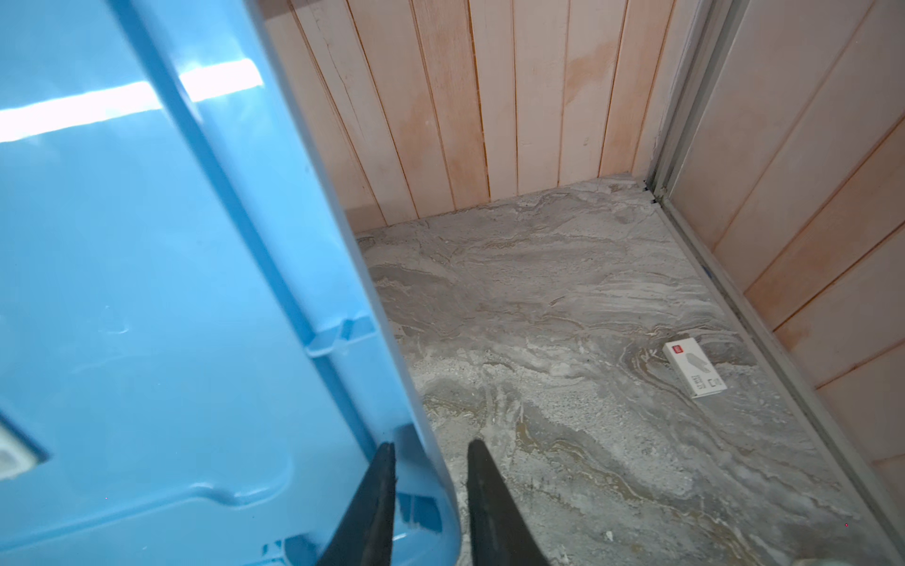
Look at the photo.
[request] Looking at this frame, how far are the fingertips from the small white box at column 683, row 352? A rough figure will do. Spell it out.
[reply] three hundred eighty-one millimetres
